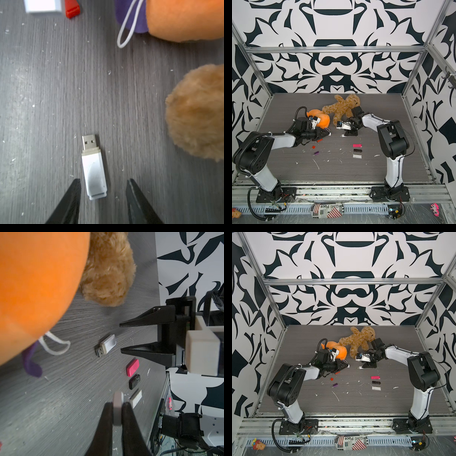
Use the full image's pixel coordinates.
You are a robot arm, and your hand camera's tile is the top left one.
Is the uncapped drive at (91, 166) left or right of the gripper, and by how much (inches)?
Relative to the jaws, the side-to-side position of the uncapped drive at (91, 166) is 0.5 in to the left.

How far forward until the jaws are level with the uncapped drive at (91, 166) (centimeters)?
The remaining forward travel before the fingers are even with the uncapped drive at (91, 166) is 1.8 cm.

